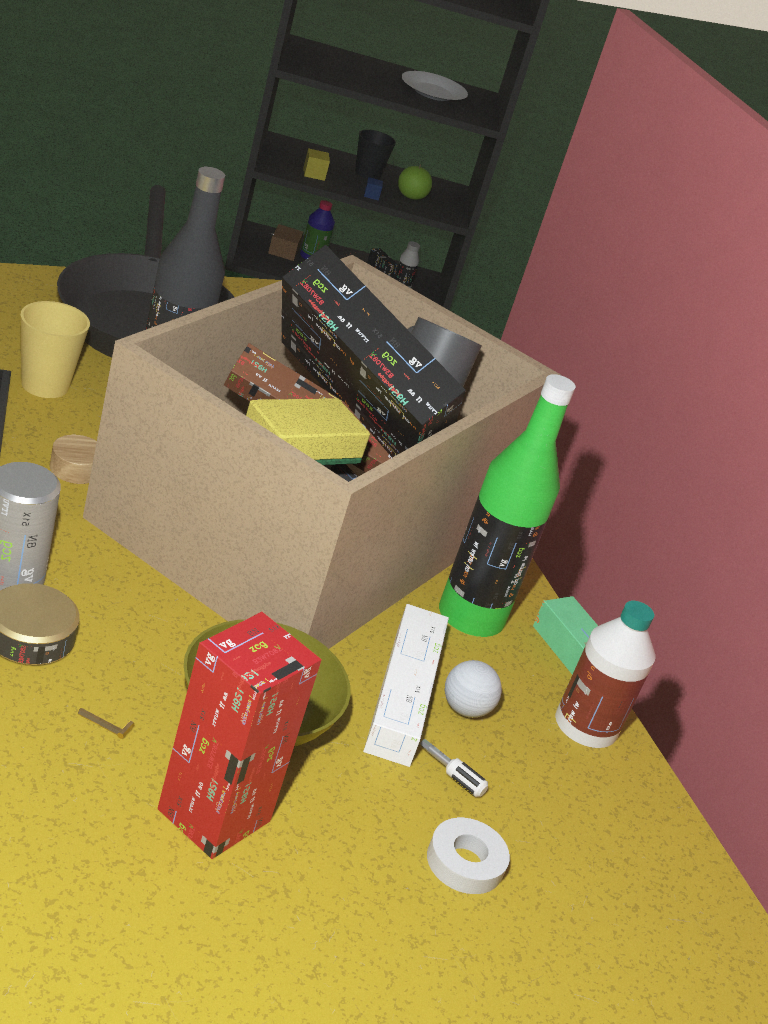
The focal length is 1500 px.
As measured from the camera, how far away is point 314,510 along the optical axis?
4.584 ft

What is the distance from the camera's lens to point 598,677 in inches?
57.68

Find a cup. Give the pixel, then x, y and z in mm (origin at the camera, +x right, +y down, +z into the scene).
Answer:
(50, 346), at (-381, -189, 1707)

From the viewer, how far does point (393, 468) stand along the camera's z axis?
1417 mm

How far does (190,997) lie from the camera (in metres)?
1.149

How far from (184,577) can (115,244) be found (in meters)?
2.195

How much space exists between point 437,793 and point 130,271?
931 millimetres

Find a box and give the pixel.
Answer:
(237, 732)

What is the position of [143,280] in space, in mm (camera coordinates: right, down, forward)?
(-324, -312, 2016)

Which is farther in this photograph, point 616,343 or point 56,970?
point 616,343

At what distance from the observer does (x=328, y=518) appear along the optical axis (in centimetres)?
139.1

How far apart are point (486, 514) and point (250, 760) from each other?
1.424 feet

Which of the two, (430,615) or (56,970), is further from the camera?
(430,615)

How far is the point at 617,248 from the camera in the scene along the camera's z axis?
209.7 centimetres

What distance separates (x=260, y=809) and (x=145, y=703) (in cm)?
17.8

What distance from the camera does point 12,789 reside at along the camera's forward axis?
1269 millimetres

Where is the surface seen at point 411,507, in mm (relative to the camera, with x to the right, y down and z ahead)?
(28, -5, 1505)

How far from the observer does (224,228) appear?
3.792 m

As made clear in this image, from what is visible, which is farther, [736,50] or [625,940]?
[736,50]
